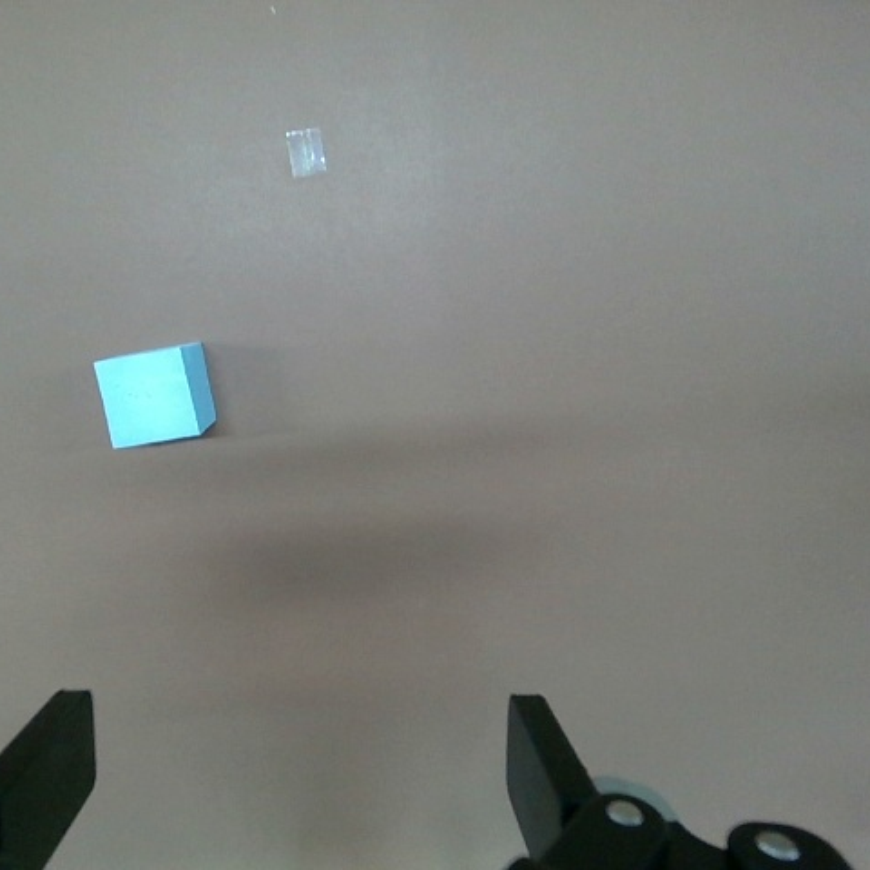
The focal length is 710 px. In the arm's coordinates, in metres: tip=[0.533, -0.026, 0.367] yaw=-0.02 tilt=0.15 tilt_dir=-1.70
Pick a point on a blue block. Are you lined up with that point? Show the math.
Blue block: at (154, 390)
Where the gripper would land: (342, 410)
Error right in the image ≈ -0.121 m
Error up in the image ≈ 0.028 m
Image right, in the arm's axes = (cos(yaw), sin(yaw)) = (cos(-0.02), sin(-0.02)) = (1.000, -0.020)
Image up, in the arm's axes = (-sin(yaw), cos(yaw)) = (0.020, 1.000)
Move = error right × image right + error up × image up = -0.121 × (1.000, -0.020) + 0.028 × (0.020, 1.000) = (-0.120, 0.030) m
Goal = tip + move = (0.533, -0.026) + (-0.120, 0.030) = (0.413, 0.004) m
Length of the move = √((-0.120)² + 0.030²) = 0.124 m
Lined up (within 0.02 m)? 0.124 ≥ 0.02, so no
